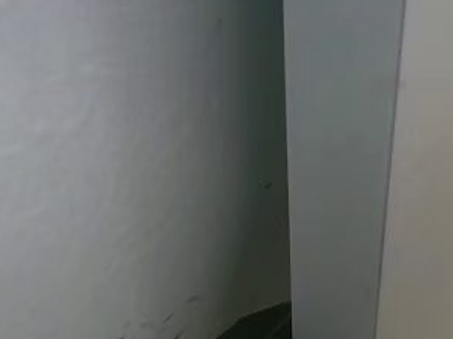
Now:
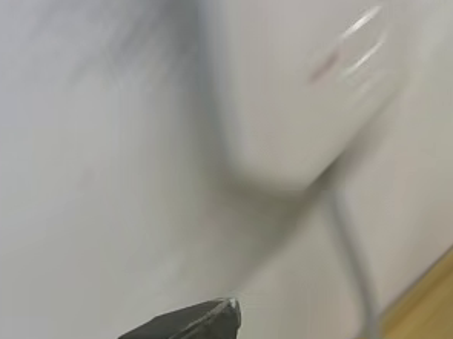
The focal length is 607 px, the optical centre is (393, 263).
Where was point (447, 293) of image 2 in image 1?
out of view
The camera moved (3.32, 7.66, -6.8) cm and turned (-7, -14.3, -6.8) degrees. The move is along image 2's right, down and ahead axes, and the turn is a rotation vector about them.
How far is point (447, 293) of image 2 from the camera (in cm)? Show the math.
Match in image 1: out of view, so can't triangulate
Estimated depth ≈ 41.3 cm
